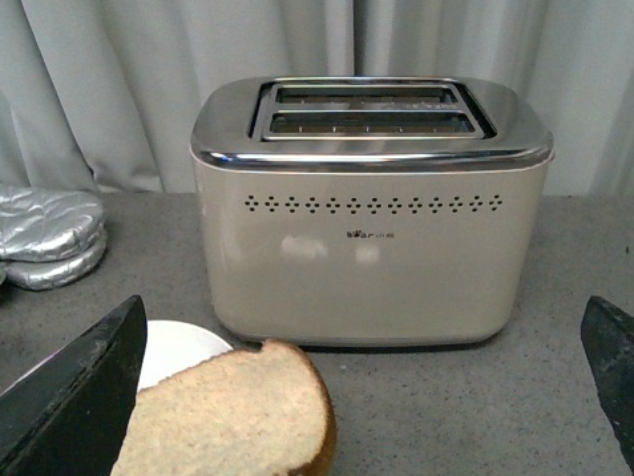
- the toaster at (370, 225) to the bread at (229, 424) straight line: 6.0 inches.
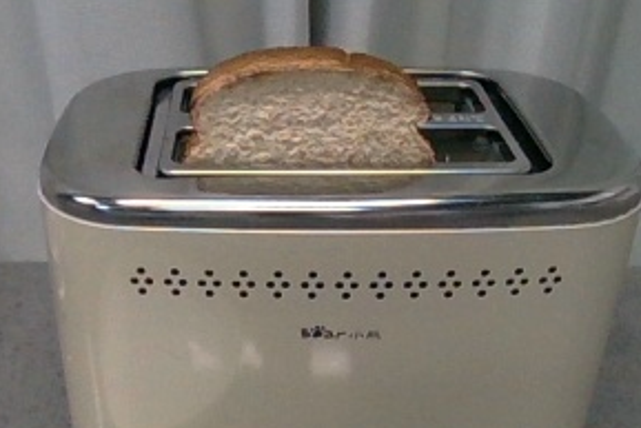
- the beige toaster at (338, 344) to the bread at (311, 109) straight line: 3.8 inches.
